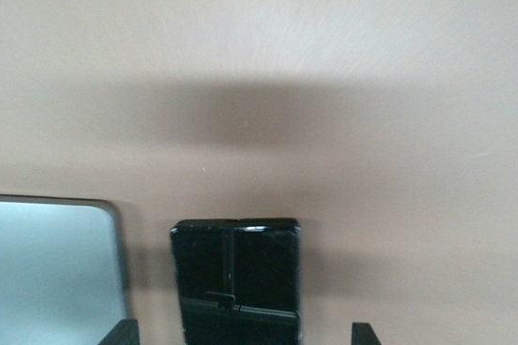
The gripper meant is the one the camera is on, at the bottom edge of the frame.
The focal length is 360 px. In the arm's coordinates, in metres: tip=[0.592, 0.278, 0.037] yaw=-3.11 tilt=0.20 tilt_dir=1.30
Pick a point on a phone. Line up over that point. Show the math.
Phone: pixel (236, 265)
Spot straight below the gripper: (255, 293)
Gap right in the picture ≈ -0.009 m
Gap up in the picture ≈ 0.016 m
Picture right, in the arm's axes = (cos(yaw), sin(yaw)) = (cos(-3.11), sin(-3.11)) = (-1.000, -0.032)
Picture up, in the arm's axes = (-sin(yaw), cos(yaw)) = (0.032, -1.000)
Move = gap right × picture right + gap up × picture up = -0.009 × (-1.000, -0.032) + 0.016 × (0.032, -1.000) = (0.010, -0.016) m
Goal = tip + move = (0.592, 0.278) + (0.010, -0.016) = (0.602, 0.262) m
Length of the move = √(0.010² + (-0.016)²) = 0.019 m
Lined up before the move (within 0.02 m)? 0.019 < 0.02, so yes
